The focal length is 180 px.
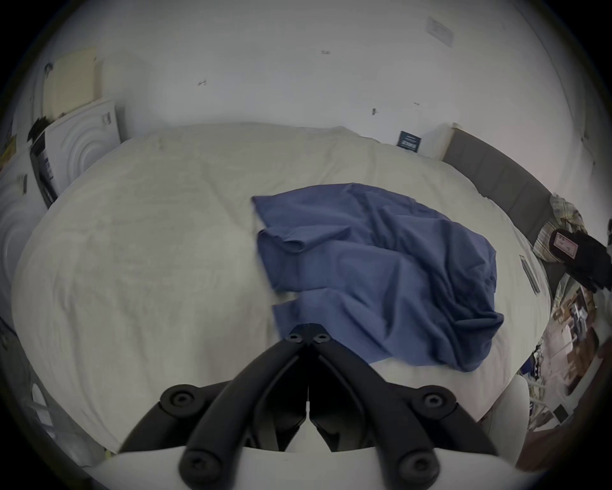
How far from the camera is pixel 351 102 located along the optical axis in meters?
0.791

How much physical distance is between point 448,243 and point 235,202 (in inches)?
13.39

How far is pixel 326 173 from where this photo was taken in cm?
39.1

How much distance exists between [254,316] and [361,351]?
0.106 metres

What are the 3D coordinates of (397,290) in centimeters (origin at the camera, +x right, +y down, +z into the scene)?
(10.4, 5.1, 18.7)

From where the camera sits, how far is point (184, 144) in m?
0.451

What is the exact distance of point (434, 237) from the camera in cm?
23.4

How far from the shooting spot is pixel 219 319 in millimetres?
153

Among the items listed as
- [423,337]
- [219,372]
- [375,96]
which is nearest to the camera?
[219,372]

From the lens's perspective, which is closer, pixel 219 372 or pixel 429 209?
pixel 219 372

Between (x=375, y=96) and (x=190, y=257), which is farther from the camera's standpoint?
(x=375, y=96)

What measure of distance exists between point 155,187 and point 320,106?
0.919 meters

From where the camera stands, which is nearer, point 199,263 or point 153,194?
point 199,263

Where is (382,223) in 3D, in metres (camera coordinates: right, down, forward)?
(0.118, -0.034, 0.265)

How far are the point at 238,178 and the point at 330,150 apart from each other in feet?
1.148

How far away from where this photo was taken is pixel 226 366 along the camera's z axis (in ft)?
0.410

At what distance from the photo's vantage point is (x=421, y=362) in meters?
0.142

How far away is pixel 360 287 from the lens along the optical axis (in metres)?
0.188

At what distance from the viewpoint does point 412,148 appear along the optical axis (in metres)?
0.990

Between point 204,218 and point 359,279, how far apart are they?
8.80 inches

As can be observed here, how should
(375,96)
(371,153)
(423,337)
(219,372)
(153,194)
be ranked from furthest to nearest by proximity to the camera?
(375,96) → (371,153) → (153,194) → (423,337) → (219,372)

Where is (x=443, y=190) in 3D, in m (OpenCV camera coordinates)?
(0.475, -0.189, 0.495)

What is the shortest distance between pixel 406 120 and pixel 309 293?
4.096 ft
